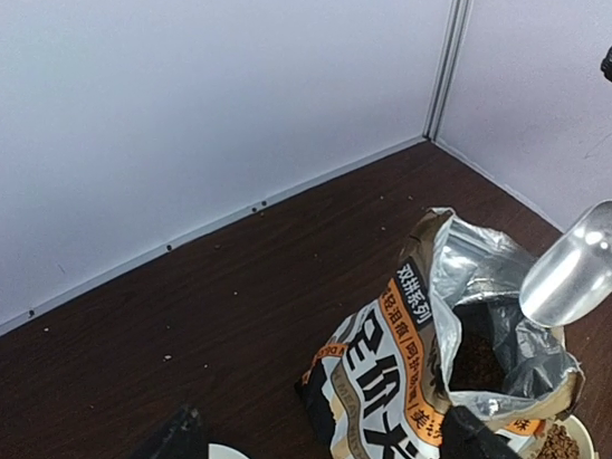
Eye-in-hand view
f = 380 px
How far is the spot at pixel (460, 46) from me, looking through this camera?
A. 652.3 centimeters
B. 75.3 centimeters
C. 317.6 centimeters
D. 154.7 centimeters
B
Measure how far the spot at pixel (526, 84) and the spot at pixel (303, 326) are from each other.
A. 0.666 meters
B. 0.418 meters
A
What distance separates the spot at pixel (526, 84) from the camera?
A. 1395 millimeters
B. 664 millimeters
B
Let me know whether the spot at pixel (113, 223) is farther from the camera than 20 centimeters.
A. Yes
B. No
A
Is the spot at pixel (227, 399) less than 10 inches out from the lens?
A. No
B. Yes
A
